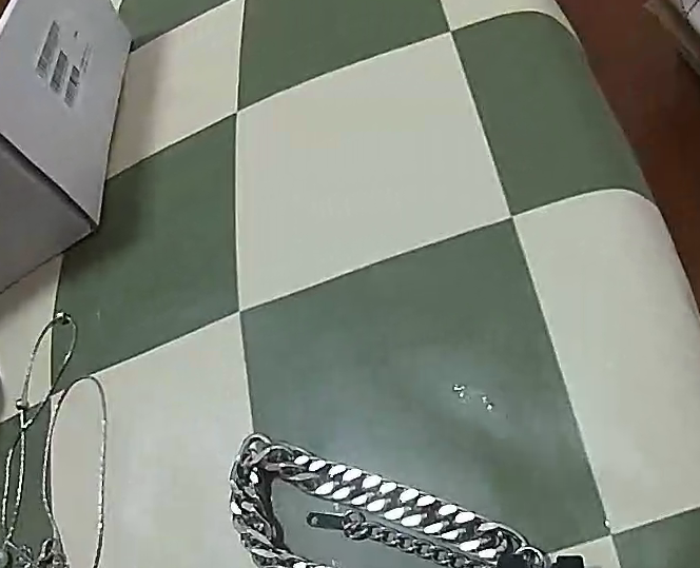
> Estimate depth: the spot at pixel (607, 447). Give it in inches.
4.9 in
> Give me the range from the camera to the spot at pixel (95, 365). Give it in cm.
19.2 cm
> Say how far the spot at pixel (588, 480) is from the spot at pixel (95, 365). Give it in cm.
14.8 cm
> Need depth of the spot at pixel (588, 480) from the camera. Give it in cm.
12.2 cm
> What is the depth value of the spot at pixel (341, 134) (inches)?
7.7 in
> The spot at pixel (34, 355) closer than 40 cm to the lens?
yes
